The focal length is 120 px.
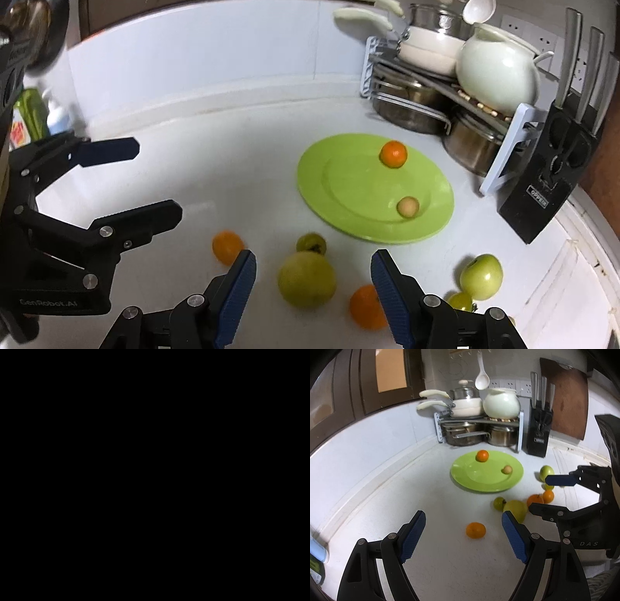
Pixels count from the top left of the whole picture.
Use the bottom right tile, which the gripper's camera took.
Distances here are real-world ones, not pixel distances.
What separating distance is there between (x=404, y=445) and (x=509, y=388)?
1.896ft

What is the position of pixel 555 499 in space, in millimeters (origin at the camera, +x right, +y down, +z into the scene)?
(241, 50, 241)

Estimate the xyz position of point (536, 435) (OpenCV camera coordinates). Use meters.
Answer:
(0.284, -0.173, 0.378)

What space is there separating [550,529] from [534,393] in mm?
401

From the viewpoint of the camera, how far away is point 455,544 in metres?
0.198

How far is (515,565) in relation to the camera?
0.150 meters

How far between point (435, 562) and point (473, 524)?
9.9 cm

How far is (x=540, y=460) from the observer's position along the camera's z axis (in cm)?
39.1

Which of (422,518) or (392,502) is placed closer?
(422,518)

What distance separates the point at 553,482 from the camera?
15.1 centimetres

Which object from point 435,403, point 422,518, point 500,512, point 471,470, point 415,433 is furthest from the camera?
point 415,433

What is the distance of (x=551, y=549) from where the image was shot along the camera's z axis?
5.5 cm

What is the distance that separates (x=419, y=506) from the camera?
280mm

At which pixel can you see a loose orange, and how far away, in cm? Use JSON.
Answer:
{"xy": [475, 530], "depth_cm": 19.1}

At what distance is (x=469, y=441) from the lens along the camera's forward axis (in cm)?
52.0

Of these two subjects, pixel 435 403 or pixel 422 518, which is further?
pixel 435 403

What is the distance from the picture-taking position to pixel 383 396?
0.316 metres

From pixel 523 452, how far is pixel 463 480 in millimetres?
307
